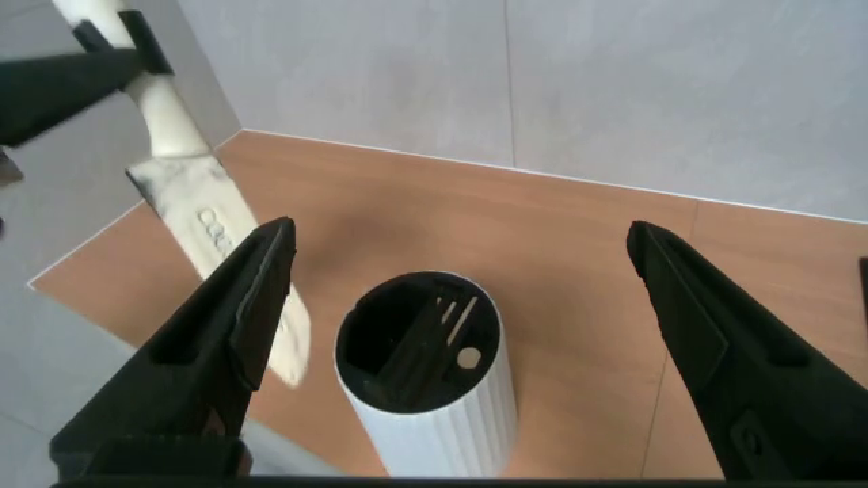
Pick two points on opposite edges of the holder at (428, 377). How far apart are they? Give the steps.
Physical size ≈ 13.8 cm
Edge pixels: (344, 390), (508, 366)
Apparent size = √((508 - 344)² + (390 - 366)²) = 166 px
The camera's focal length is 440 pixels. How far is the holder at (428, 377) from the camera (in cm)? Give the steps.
Distance from the camera = focal length · physical size / apparent size = 440 · 13.8 / 166 = 36.6 cm
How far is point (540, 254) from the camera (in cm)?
71.4
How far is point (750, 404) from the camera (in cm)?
7.9
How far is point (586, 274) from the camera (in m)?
0.664
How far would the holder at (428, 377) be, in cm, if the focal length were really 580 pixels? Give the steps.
Distance from the camera = focal length · physical size / apparent size = 580 · 13.8 / 166 = 48.2 cm
